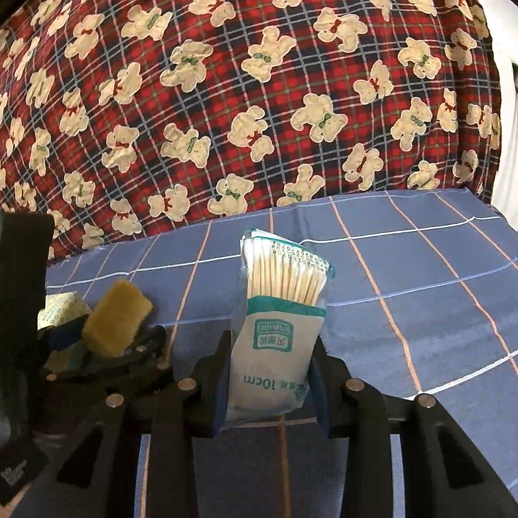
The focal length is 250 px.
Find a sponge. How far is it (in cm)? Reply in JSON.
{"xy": [109, 330], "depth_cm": 16.1}
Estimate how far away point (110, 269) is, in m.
0.310
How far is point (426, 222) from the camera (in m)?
0.258
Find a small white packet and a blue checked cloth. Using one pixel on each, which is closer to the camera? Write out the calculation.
Small white packet: at (277, 319), depth ≈ 10.3 cm
Blue checked cloth: at (444, 305), depth ≈ 16.4 cm
Compare the depths: 10.3 < 16.4
Closer: small white packet
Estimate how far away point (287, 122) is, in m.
0.280
